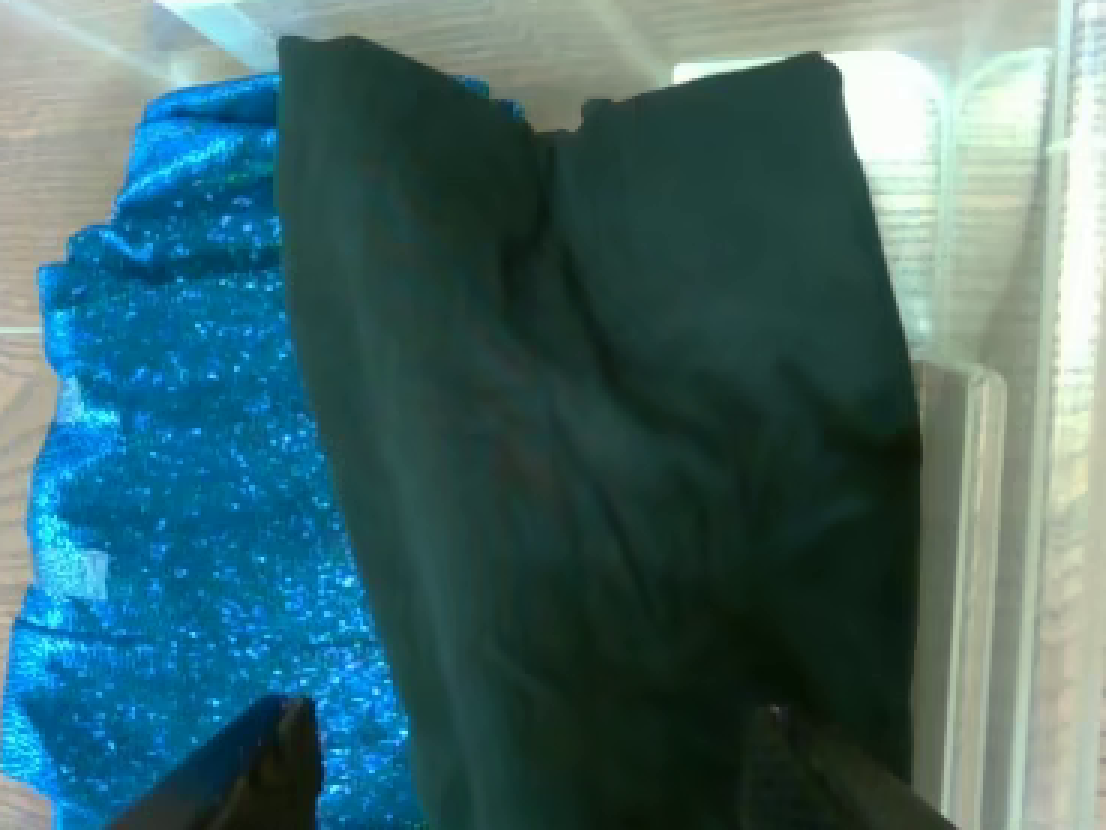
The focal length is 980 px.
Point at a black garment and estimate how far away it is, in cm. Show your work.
Position in the image: (600, 328)
Edges: (337, 486), (915, 486)
Size in the image = 915 - 337 = 578 px
Physical size ≈ 12.0 cm
Depth = focal length * physical size / size in the image = 980 * 12.0 / 578 = 20.3 cm
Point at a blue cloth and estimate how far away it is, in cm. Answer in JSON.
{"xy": [193, 603], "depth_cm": 23.0}
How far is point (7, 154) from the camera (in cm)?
36.0
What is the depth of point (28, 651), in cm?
25.4
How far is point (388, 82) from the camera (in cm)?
20.2
